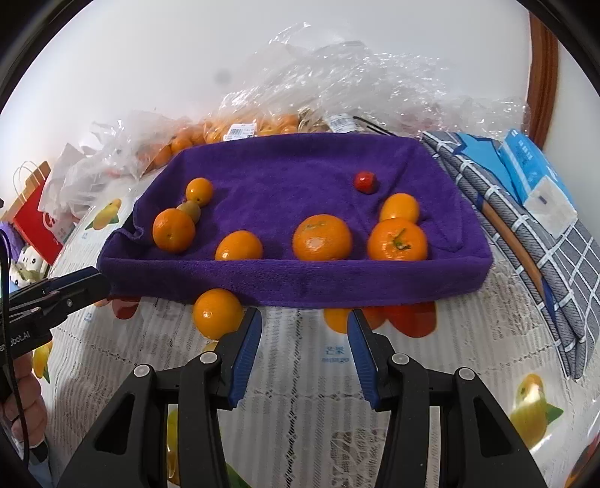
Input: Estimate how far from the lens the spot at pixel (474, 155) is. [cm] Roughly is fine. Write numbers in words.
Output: Twenty-one centimetres.
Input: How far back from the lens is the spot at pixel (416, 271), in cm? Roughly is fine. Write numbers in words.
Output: Thirteen centimetres.
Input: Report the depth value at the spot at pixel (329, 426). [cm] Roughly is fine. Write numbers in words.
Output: Ten centimetres.
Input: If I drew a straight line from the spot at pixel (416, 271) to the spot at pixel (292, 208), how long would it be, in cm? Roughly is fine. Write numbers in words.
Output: Thirteen centimetres.
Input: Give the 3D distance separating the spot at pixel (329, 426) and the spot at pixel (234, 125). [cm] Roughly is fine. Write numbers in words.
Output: Forty centimetres.
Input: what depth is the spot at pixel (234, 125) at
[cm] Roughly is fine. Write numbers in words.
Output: Thirty-three centimetres.
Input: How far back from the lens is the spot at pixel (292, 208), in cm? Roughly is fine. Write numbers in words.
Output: Twenty-two centimetres.
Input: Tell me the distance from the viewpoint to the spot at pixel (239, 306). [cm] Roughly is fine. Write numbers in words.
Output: Fourteen centimetres.
